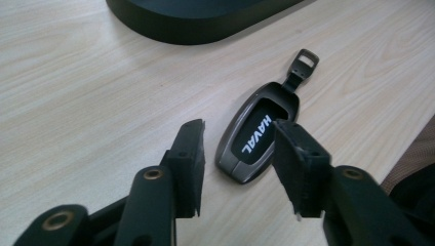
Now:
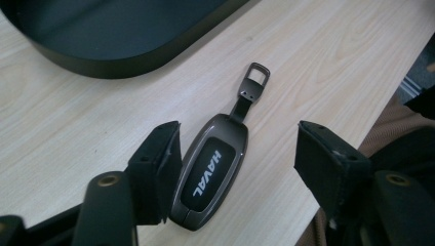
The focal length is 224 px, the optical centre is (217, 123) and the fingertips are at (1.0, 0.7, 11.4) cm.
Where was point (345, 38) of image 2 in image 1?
[391, 43]
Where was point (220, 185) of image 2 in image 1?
[269, 146]
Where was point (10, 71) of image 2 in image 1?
[89, 26]
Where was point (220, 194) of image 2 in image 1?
[269, 155]
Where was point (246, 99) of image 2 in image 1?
[297, 76]
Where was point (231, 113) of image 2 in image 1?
[283, 83]
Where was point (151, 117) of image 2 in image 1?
[205, 79]
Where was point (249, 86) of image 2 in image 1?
[299, 66]
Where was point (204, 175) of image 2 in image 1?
[254, 135]
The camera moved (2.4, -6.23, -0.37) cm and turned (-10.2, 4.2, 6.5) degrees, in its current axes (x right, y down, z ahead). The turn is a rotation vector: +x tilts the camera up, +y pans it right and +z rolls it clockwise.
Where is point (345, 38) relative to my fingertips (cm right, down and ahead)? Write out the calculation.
In image 1: (391, 43)
Lens distortion: small
With the camera's turn undone = (391, 43) rotated by (10.2, -4.2, -6.5) degrees = (368, -19)
Shift in y = -19 − 38 = -57 px
Pixels from centre = -19 − 123 = -142 px
Depth = (focal length × move down − pixels from centre × move ahead) ÷ shift = (224 × (-6.23) − (-142) × (-0.37)) ÷ (-57) = (-1395.52 − 52.54) ÷ (-57) = -1448.06 ÷ (-57) = 25.4 cm
Right of the camera ≈ 14.7 cm
Down from the camera ≈ -9.8 cm
From the fingertips = (right, down, depth) − fingertips = (14.7, -9.8, 25.4) − (1.0, 0.7, 11.4) = (13.7, -10.5, 14.0) cm
Would closing now pinch that exact spot? no
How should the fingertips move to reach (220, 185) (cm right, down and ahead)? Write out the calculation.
In image 1: (269, 146)
Lens distortion: small
With the camera's turn undone = (269, 146) rotated by (10.2, -4.2, -6.5) degrees = (252, 101)
Shift in y = 101 − 185 = -84 px
Pixels from centre = 101 − 123 = -22 px
Depth = (focal length × move down − pixels from centre × move ahead) ÷ shift = (224 × (-6.23) − (-22) × (-0.37)) ÷ (-84) = (-1395.52 − 8.14) ÷ (-84) = -1403.66 ÷ (-84) = 16.7 cm
Right of the camera = (x − centre x) × depth ÷ focal length = (220 − 217) × 16.7 ÷ 224 = 0.2 cm
Down from the camera = (y − centre y) × depth ÷ focal length = (185 − 123) × 16.7 ÷ 224 = 4.6 cm
From the fingertips = (right, down, depth) − fingertips = (0.2, 4.6, 16.7) − (1.0, 0.7, 11.4) = (-0.8, 3.9, 5.3) cm
Would closing now pinch that exact spot? no
